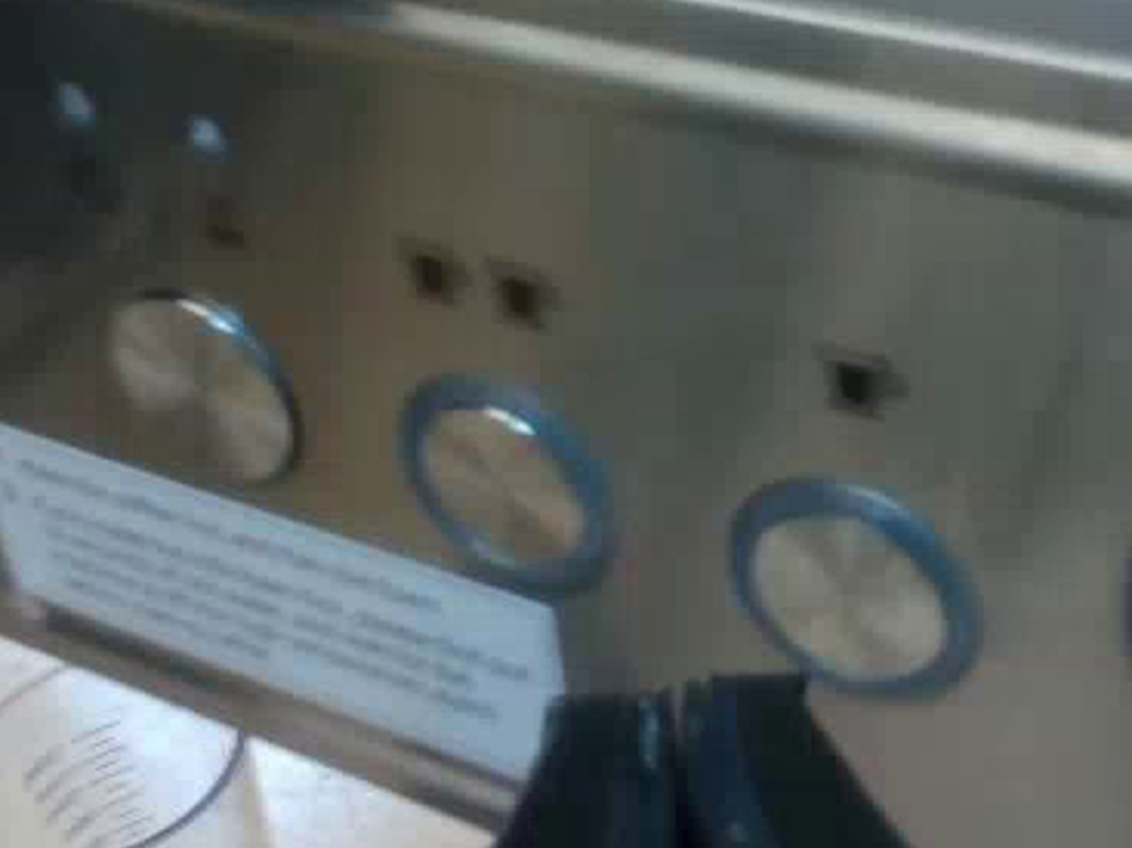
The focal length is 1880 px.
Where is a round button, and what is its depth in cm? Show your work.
Position in the image: (189, 362)
Opposite edges: (126, 302), (287, 463)
Size in pixels = √((287 − 126)² + (463 − 302)²) = 228 px
True size ≈ 1.9 cm
Distance = focal length × true size / size in pixels = 1880 × 1.9 / 228 = 15.7 cm
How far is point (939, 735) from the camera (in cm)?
14.2
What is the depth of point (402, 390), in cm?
14.9
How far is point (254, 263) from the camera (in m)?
0.15
